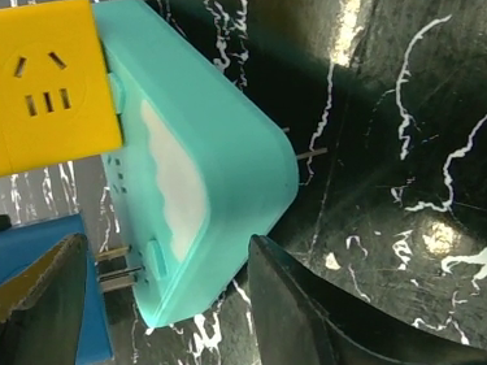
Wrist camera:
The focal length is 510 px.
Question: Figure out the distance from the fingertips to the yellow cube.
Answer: Roughly 78 mm.

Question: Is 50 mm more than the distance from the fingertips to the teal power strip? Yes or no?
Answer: Yes.

